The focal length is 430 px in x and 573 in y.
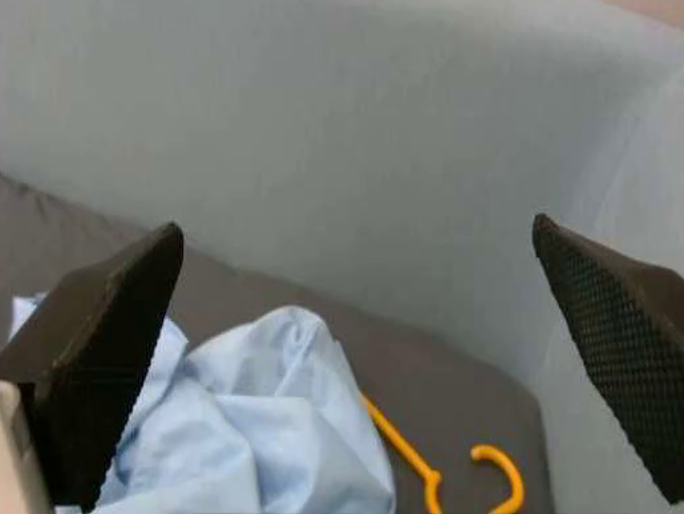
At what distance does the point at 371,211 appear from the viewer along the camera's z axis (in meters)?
0.614

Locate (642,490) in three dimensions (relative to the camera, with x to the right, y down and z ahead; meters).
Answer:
(0.238, 0.139, 0.355)

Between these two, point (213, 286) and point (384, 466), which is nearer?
point (384, 466)

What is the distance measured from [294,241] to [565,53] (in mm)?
399

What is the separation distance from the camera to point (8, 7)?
2.105ft

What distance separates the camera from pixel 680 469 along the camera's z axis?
0.080 m

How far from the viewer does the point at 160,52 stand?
610 mm

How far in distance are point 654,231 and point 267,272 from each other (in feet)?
1.630

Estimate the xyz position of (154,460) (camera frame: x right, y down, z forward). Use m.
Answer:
(-0.151, 0.123, 0.343)

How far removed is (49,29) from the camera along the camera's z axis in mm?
639

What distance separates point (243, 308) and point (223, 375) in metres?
0.218

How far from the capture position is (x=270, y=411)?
36.7 centimetres

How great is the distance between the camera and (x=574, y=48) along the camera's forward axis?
0.500 metres

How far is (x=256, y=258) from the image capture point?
684 mm

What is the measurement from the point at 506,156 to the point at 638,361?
0.495 meters

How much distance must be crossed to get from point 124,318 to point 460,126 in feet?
1.696

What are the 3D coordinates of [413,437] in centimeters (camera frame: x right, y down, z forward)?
(8.3, 15.7, 51.0)

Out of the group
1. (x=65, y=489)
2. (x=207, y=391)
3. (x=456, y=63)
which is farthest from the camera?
(x=456, y=63)

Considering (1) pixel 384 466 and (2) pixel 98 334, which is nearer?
(2) pixel 98 334

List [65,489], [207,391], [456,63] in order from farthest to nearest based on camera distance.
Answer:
[456,63]
[207,391]
[65,489]

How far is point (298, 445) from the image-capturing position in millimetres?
349

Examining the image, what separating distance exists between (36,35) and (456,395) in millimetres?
751

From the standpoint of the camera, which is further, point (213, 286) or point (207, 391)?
point (213, 286)
